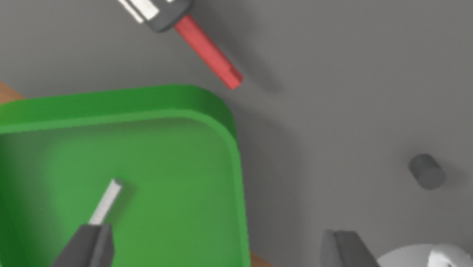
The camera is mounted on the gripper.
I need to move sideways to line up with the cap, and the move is 11.5 centimeters right.
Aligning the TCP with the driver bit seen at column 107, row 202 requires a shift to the left.
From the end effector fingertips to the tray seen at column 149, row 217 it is 15.8 centimeters.
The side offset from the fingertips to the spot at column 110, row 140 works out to 5.9 centimeters left.
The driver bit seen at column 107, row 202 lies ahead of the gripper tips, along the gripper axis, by 10.4 centimeters.
